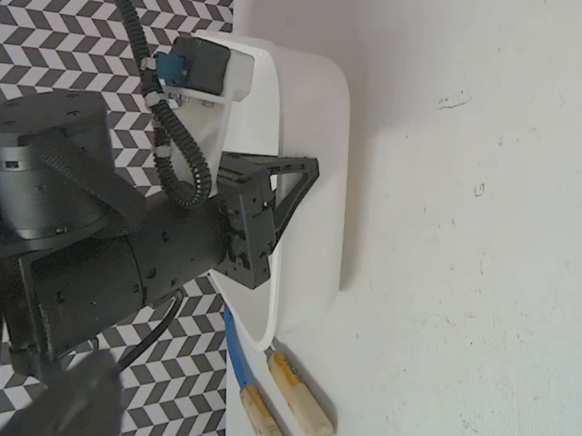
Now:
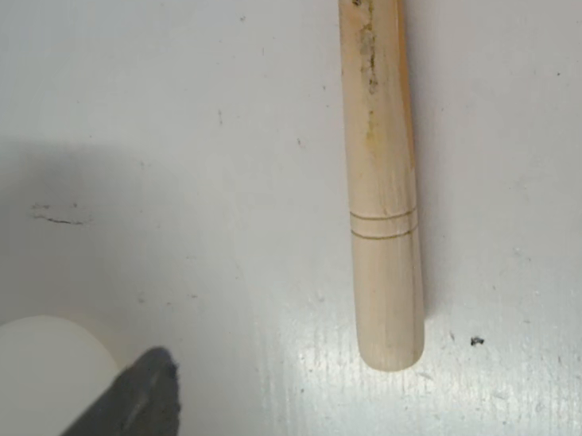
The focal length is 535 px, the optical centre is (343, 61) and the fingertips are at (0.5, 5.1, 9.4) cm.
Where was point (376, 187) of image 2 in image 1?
out of view
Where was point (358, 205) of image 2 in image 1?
out of view
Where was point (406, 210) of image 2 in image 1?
out of view
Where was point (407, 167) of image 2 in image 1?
out of view
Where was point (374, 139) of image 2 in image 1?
out of view
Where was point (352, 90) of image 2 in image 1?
out of view
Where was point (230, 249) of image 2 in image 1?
[552, 82]
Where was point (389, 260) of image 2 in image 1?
out of view
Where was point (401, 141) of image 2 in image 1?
out of view
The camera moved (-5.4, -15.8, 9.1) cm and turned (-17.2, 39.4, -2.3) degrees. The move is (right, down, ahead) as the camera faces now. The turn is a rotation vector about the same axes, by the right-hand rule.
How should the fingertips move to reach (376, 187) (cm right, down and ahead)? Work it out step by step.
Same point in image 1: out of view, so can't triangulate
Depth ≈ 17.9 cm
Right of the camera ≈ 1.1 cm
Down from the camera ≈ 3.9 cm
From the fingertips = (right, down, depth) - fingertips = (1.1, 3.9, 17.9) - (0.5, 5.1, 9.4) = (0.6, -1.2, 8.5) cm
Is that point where the fingertips would close? no
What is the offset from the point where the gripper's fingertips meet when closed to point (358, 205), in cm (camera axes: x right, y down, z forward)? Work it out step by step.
Same point in image 1: out of view, so can't triangulate
Depth ≈ 18.1 cm
Right of the camera ≈ 0.5 cm
Down from the camera ≈ 4.5 cm
From the fingertips = (right, down, depth) - fingertips = (0.5, 4.5, 18.1) - (0.5, 5.1, 9.4) = (0.0, -0.6, 8.7) cm
Is that point where the fingertips would close? no
